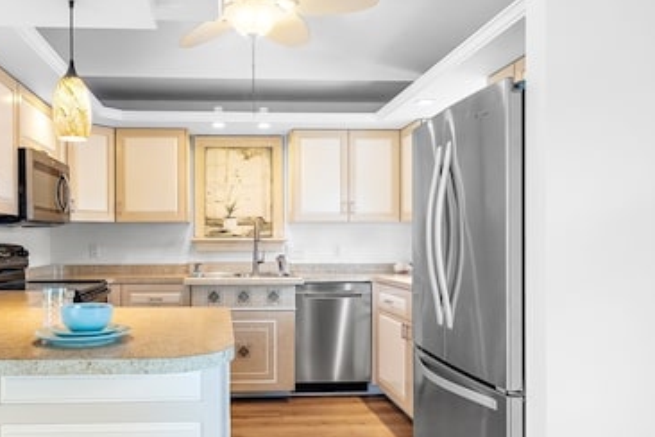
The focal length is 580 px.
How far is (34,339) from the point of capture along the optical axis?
149 cm

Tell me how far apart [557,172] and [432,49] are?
2176 mm

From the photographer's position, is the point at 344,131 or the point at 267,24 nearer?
the point at 267,24

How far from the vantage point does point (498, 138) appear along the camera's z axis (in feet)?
6.74

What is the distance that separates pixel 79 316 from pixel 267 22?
4.54 feet

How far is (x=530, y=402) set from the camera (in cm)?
195

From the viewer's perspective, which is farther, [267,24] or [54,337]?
[267,24]

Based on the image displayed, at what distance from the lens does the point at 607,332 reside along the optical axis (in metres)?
1.91

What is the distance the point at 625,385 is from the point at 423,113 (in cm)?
257

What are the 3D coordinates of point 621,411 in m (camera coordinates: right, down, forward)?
(0.89, 0.60, 1.92)

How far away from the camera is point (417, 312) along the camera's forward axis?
274 centimetres

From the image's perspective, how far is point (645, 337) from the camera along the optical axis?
6.35 feet

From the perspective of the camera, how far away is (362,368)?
13.7 ft

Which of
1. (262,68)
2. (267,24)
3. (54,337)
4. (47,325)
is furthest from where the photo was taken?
(262,68)

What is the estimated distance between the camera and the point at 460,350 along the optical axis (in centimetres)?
227

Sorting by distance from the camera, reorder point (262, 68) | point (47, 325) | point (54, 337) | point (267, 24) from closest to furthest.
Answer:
1. point (54, 337)
2. point (47, 325)
3. point (267, 24)
4. point (262, 68)

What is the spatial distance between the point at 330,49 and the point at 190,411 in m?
2.75

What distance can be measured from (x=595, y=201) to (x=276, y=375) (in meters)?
2.67

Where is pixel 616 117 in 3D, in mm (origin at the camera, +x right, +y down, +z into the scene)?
(858, -301, 1939)

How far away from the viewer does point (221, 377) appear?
1.59 meters

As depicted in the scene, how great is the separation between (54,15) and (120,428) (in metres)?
1.31

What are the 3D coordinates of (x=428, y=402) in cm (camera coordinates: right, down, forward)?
(43, 80, 258)
